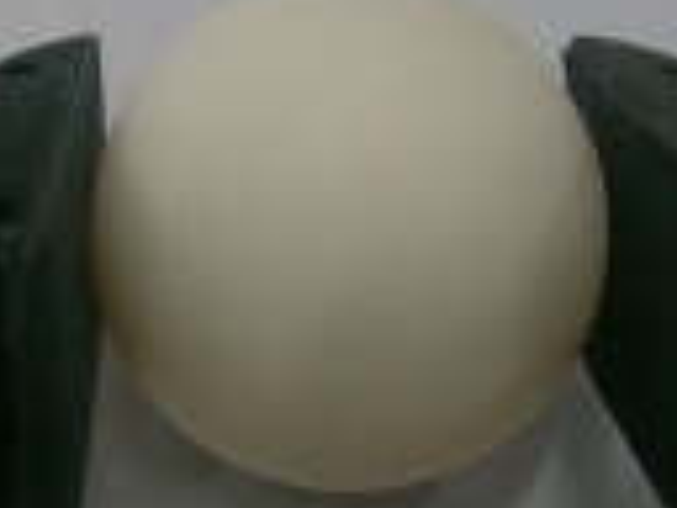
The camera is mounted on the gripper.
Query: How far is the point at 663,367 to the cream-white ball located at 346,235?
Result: Best guess: 28 millimeters.
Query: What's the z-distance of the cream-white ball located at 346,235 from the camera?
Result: The cream-white ball located at 346,235 sits about 67 millimeters away.
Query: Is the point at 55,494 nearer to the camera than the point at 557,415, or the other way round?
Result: The point at 55,494, it seems.
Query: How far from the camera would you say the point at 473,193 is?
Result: About 69 millimeters.
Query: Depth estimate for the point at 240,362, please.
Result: 72 millimeters, roughly.
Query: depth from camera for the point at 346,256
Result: 67 millimeters or so.
